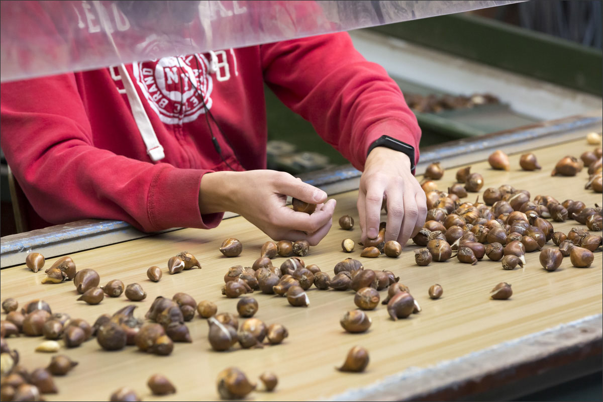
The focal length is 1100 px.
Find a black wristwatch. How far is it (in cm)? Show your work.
Pixel: (394, 147)
Edge pixels: (374, 140), (413, 154)
Apparent size = sqrt((413 - 374)^2 + (154 - 140)^2) = 41 px
Physical size: about 6.2 cm
Distance = focal length * physical size / apparent size = 1100 * 6.2 / 41 = 166.3 cm
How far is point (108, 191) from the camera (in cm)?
155.3
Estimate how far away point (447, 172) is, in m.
1.81
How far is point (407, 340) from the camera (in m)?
1.21
